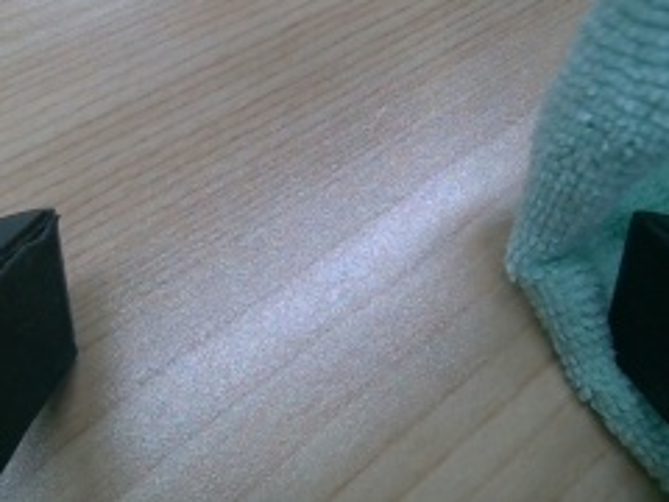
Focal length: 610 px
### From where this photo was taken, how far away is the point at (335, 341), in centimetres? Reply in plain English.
Around 10.0 centimetres.

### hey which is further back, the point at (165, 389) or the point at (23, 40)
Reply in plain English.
the point at (23, 40)

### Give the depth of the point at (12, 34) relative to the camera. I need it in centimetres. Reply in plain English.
Approximately 12.0 centimetres.

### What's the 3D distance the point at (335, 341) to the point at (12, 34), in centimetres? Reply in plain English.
Roughly 9.1 centimetres.

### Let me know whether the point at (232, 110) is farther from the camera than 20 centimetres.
no

